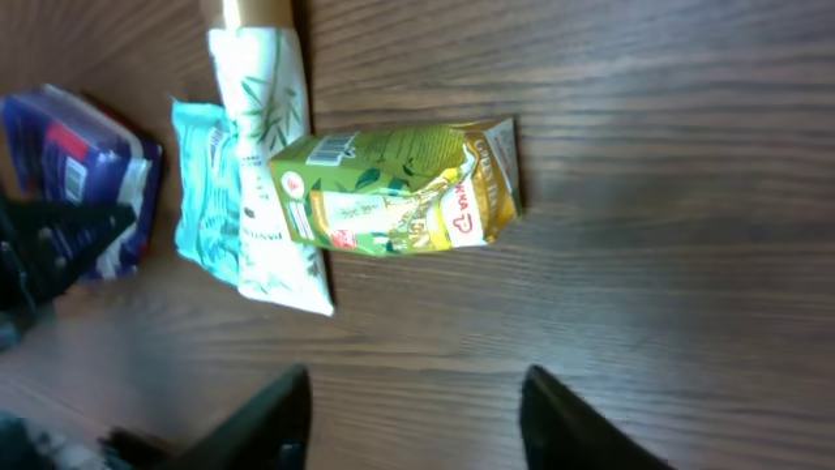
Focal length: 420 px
Input: If the camera panned left, would the teal packet at pixel (206,236)'s distance from the centre of the view grow?
Output: No
Input: Plotting raw top-origin pixel (x, y) centers on a standard y-up chart, which point sits nearer the chart's top, the teal packet at pixel (206,236) or the purple liner packet at pixel (85,162)?
Output: The teal packet
Input: Sharing only one half of the picture, left or right, which half would mostly show the teal packet at pixel (206,236)?
Output: Left
